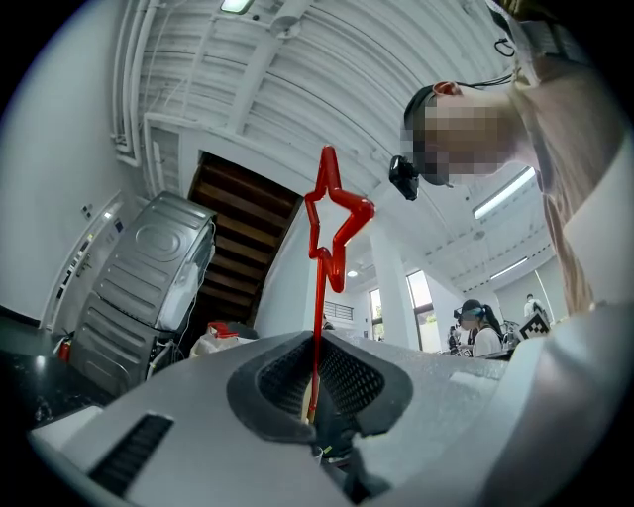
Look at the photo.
[request] What is the true 3D distance from pixel [226, 186] to pixel [238, 238]?
[reply] ~0.66m
[request] Pixel [238, 238] — depth?
[reply] ~1.82m
[request] Seen from the camera, which is farther off, pixel [261, 126] or pixel [257, 319]?
[reply] pixel [257, 319]
[request] Estimate, in the real 3D scene, the distance from pixel [261, 126] to pixel [219, 212].
[reply] ~1.11m
[request] How much farther from the viewer is pixel [342, 319] than pixel [456, 223]?
[reply] ~4.56m
